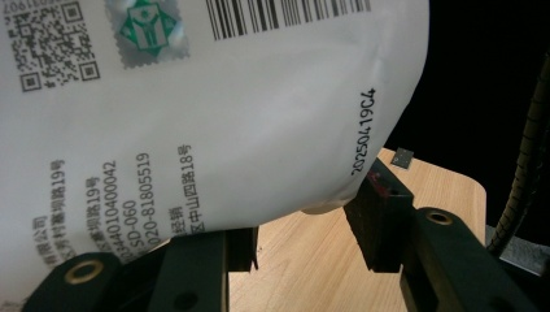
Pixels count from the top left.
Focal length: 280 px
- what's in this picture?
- A white plastic package with Chinese text, a QR code and a barcode fills the upper left, with dark gripper jaws below it and a light wood table behind.
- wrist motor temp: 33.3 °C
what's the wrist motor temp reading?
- The wrist motor is at 33.3 °C.
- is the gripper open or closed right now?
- The gripper is open, with a clear gap between its jaws.
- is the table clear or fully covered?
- It's mostly clear where it's visible, though something blocks part of the view.
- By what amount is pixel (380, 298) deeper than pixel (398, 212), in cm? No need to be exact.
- My estimate is 13 centimetres.
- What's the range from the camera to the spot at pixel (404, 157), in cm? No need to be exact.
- The camera is 36 centimetres from the spot at pixel (404, 157).
